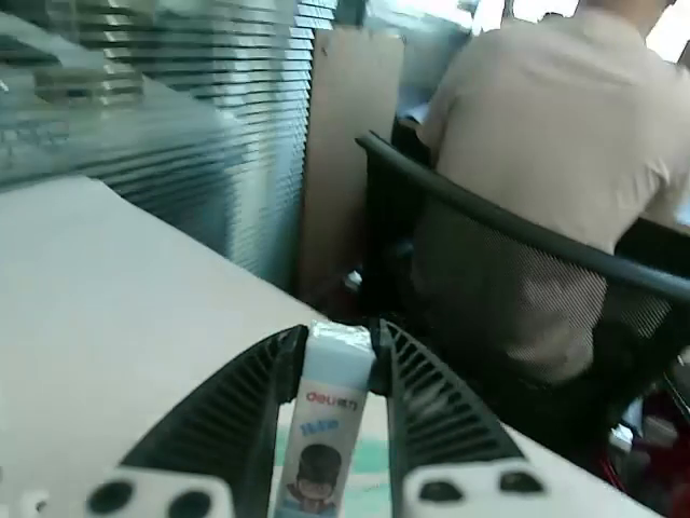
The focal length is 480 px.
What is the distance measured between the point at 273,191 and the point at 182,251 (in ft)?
1.916

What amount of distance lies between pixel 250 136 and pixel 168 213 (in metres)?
0.249

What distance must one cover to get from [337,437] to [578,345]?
0.680m

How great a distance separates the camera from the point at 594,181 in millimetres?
717

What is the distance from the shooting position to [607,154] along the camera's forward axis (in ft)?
2.303

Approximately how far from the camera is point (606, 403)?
0.723 m

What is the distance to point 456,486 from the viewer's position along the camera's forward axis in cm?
7.9

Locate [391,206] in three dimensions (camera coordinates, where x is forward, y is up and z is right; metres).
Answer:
(0.753, 0.082, 0.056)

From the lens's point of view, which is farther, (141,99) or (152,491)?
(141,99)

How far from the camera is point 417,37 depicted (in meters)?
1.473

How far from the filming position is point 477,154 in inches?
31.58

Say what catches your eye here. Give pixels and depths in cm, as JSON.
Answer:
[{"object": "white eraser", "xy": [326, 422], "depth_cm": 13.2}]

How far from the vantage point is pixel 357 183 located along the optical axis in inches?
56.61

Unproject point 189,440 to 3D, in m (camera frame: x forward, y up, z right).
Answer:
(0.090, -0.034, -0.031)

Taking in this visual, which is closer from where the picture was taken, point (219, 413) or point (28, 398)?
point (219, 413)

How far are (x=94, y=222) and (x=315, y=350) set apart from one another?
0.663 meters

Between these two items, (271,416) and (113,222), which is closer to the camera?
(271,416)

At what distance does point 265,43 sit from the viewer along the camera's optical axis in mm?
1021
